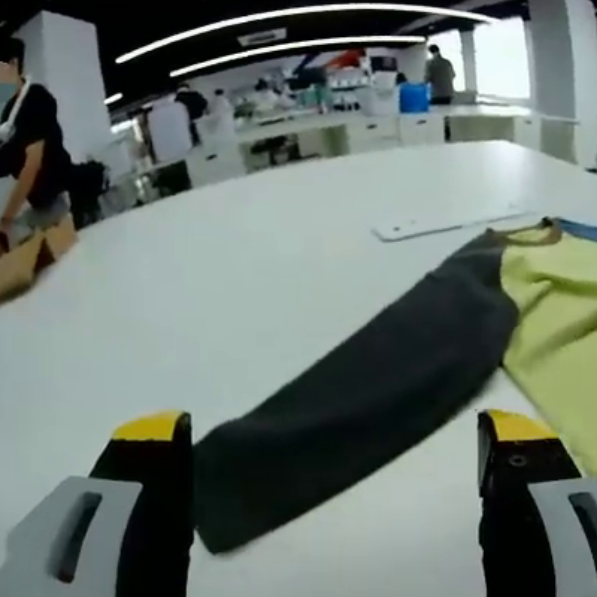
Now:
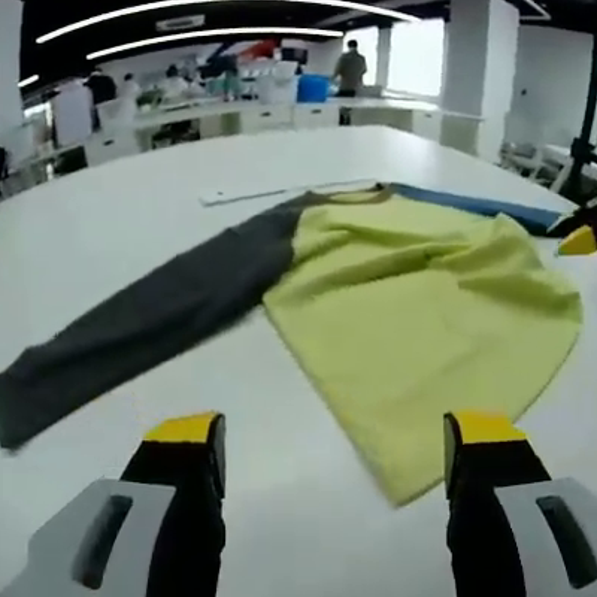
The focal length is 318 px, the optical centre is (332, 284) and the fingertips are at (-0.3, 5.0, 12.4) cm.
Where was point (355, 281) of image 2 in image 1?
[572, 337]
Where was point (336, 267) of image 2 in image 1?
[559, 325]
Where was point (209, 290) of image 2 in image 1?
[452, 351]
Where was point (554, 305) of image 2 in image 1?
out of view
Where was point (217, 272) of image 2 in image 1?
[446, 331]
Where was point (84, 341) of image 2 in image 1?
[305, 421]
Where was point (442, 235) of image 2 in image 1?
out of view
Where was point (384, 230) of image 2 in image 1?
[578, 280]
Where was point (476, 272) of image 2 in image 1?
out of view
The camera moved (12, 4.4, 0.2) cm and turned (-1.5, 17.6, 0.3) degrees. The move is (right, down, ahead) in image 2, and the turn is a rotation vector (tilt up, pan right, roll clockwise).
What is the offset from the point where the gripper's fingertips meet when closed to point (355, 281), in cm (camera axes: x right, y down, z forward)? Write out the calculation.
Match in image 1: (572, 337)
Lens distortion: too large to triangulate
Estimated depth: about 27.7 cm
Right of the camera = (x - centre x) * depth / focal length = (355 - 332) * 27.7 / 318 = 2.0 cm
Down from the camera = (y - centre y) * depth / focal length = (281 - 284) * 27.7 / 318 = -0.3 cm
From the fingertips = (right, down, depth) - fingertips = (2.0, -0.3, 27.7) - (-0.3, 5.0, 12.4) = (2.3, -5.3, 15.3) cm
If I closed now, would that point be between the fingertips? no
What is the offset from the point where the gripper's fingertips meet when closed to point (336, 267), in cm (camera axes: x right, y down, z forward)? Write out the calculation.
Match in image 1: (559, 325)
Lens distortion: too large to triangulate
Estimated depth: about 28.5 cm
Right of the camera = (x - centre x) * depth / focal length = (336 - 332) * 28.5 / 318 = 0.4 cm
Down from the camera = (y - centre y) * depth / focal length = (267 - 284) * 28.5 / 318 = -1.5 cm
From the fingertips = (right, down, depth) - fingertips = (0.4, -1.5, 28.5) - (-0.3, 5.0, 12.4) = (0.7, -6.5, 16.1) cm
If I closed now, would that point be between the fingertips? no
